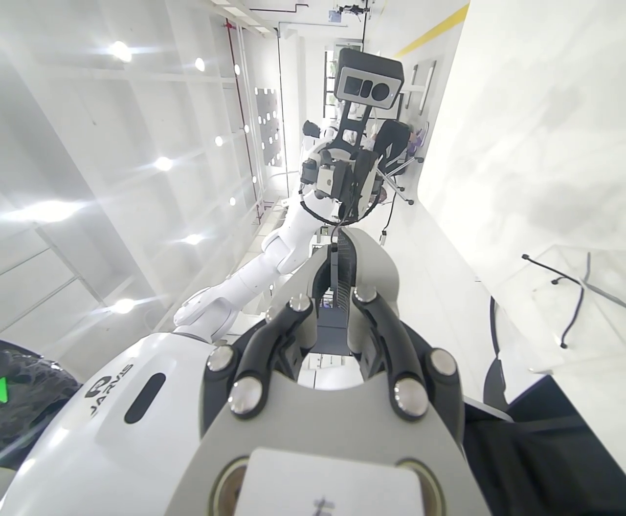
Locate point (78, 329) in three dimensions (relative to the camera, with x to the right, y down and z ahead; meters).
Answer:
(-4.079, 1.418, 3.496)

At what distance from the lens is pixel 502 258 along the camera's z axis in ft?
1.011

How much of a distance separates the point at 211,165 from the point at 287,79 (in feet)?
10.471

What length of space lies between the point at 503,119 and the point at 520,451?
698 mm

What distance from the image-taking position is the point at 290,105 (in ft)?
20.413

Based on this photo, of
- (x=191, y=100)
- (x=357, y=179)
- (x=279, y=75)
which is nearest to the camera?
(x=357, y=179)

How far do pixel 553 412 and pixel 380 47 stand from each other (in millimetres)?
6201

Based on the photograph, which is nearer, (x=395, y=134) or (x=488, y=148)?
(x=488, y=148)

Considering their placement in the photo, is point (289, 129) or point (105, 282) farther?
point (289, 129)

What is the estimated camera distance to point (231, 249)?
20.304ft

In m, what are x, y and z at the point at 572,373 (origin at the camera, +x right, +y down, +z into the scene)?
(0.230, 0.126, 0.207)

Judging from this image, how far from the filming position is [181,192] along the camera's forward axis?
4729 mm

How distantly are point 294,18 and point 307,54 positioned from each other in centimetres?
77.3

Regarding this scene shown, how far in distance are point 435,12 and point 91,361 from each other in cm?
696.1

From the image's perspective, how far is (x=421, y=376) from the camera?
63 millimetres

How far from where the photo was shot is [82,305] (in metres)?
3.578

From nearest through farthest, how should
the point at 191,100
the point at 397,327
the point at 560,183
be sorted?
the point at 397,327
the point at 560,183
the point at 191,100

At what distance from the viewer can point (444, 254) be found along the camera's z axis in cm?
180.6

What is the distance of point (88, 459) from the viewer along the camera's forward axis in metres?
0.281

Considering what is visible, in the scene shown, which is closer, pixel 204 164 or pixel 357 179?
pixel 357 179

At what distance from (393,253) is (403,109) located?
2160 mm

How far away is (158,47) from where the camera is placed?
413.2 centimetres

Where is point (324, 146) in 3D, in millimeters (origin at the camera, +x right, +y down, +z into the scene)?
(-10, -132, 303)
